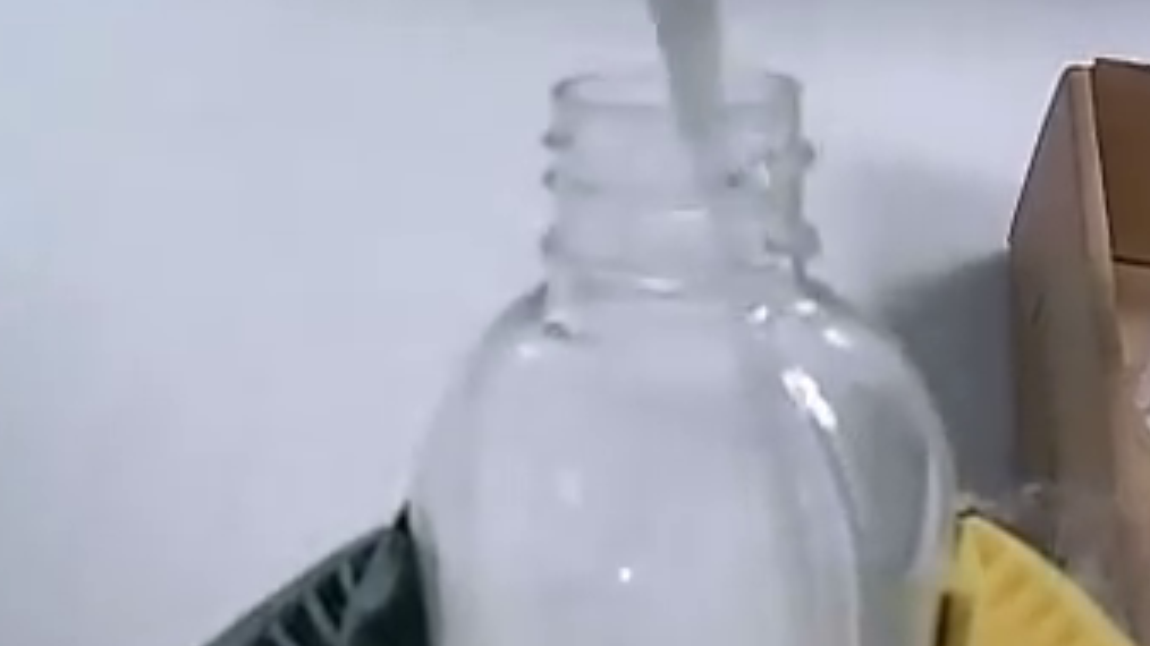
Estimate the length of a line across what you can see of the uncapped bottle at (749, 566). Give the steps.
True size ≈ 3.9 cm
Edges: (426, 566), (937, 566)
Size in the image = 937 - 426 = 511 px
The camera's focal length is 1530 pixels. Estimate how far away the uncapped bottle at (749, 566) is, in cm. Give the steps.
Depth = focal length · true size / size in the image = 1530 · 3.9 / 511 = 11.7 cm
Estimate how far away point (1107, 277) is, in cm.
27.5
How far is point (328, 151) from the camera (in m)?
0.35
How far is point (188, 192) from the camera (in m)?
0.34
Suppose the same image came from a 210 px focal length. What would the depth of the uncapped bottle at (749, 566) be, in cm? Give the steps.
Depth = focal length · true size / size in the image = 210 · 3.9 / 511 = 1.6 cm
